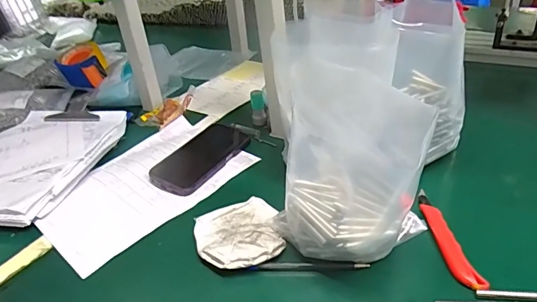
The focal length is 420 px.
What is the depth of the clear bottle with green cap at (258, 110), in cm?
73.9
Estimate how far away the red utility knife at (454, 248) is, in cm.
47.2
